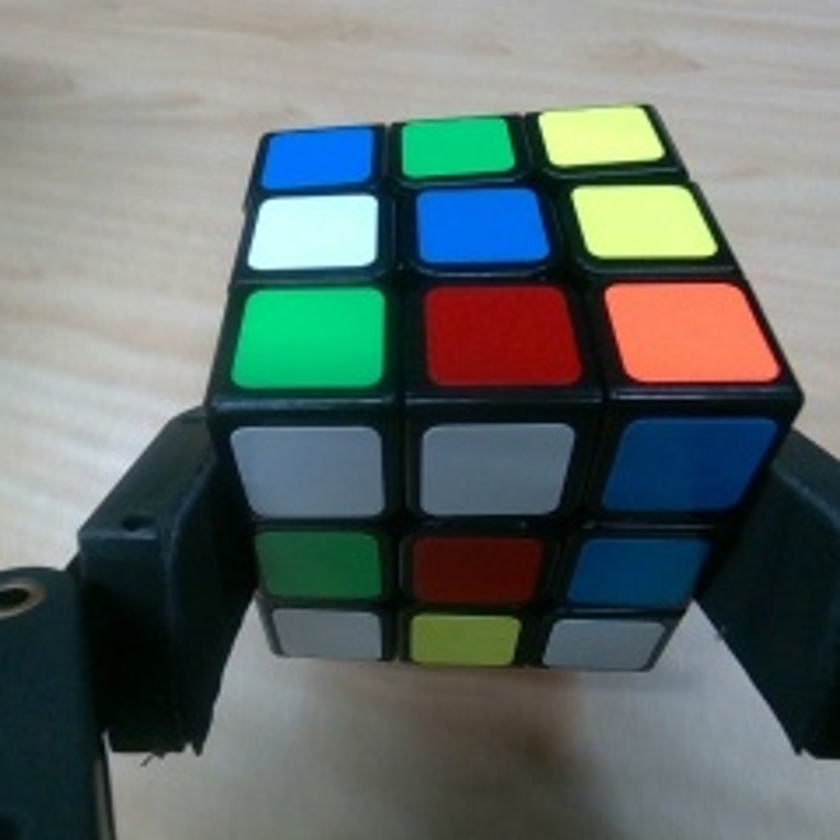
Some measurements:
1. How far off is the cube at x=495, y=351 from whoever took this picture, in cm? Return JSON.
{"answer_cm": 7.1}
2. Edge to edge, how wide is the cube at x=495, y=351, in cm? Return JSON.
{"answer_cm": 5.3}
